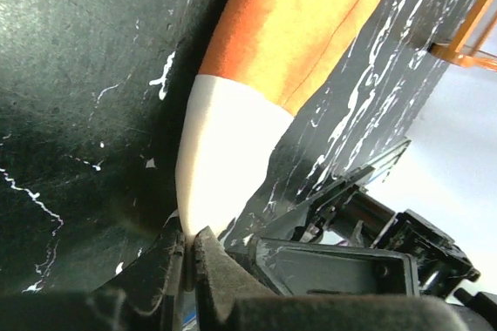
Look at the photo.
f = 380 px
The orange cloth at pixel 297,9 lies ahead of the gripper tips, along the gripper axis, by 4.2 centimetres.
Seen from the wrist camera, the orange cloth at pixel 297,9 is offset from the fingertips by 3.7 centimetres to the right.
